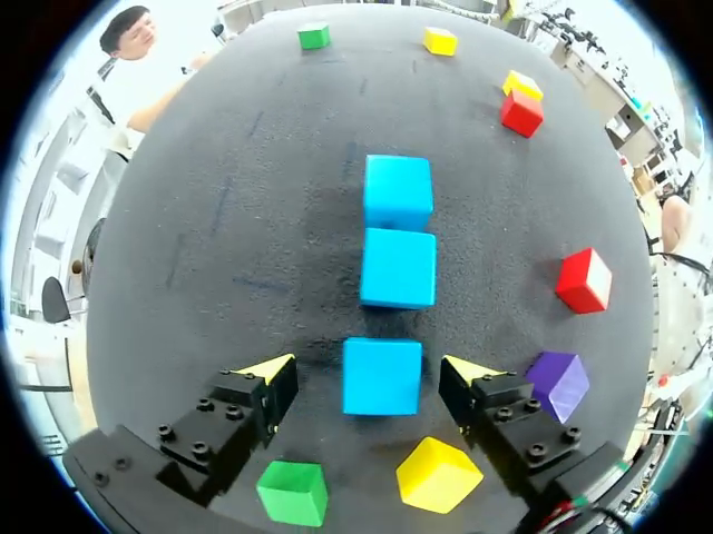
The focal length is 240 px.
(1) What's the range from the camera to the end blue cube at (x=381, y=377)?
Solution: around 8.4 centimetres
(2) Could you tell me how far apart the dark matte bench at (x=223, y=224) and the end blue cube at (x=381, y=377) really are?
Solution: around 13.1 centimetres
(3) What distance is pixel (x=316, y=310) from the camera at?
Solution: around 11.9 centimetres
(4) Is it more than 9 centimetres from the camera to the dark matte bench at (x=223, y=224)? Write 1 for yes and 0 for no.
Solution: 1
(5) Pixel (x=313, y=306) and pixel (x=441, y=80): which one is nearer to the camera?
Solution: pixel (x=313, y=306)
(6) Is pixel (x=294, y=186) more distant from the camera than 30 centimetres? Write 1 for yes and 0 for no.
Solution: 0
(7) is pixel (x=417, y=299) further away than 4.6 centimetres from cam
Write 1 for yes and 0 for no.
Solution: 1
